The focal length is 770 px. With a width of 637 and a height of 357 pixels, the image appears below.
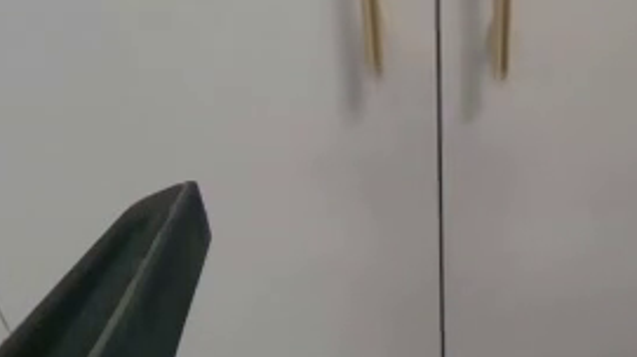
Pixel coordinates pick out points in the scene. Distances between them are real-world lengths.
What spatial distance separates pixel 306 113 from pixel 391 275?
0.16m

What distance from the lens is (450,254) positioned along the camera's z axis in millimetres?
604

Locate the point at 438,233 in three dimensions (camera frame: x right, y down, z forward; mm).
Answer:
(94, 44, 593)

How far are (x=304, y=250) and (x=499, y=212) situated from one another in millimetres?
160

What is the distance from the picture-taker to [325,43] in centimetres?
51.8

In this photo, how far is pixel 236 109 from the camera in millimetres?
560

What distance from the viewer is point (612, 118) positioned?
20.10 inches

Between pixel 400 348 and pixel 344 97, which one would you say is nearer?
pixel 344 97

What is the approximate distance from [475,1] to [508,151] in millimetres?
114

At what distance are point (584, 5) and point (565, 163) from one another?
11.9 centimetres

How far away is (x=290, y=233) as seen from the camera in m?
0.62

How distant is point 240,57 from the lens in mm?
535

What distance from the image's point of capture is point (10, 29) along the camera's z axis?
0.55m

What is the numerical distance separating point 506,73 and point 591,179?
0.12 meters

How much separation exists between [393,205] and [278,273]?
0.12 metres

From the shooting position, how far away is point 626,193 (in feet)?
1.78

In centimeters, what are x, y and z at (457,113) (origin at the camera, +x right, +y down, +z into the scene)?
(9.7, -4.4, 53.1)

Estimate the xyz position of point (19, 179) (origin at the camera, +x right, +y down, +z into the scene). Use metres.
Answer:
(-0.225, 0.003, 0.625)

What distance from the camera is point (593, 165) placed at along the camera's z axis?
53.5cm

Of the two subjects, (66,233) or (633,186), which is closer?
(633,186)

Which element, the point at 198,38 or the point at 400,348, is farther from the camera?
the point at 400,348
